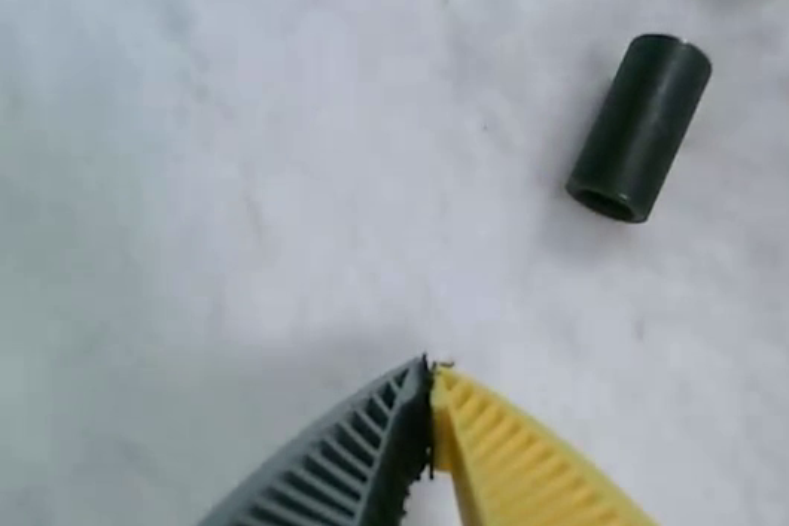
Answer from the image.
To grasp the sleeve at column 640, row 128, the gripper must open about 1.7 cm.
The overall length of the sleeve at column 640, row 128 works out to 3.7 cm.
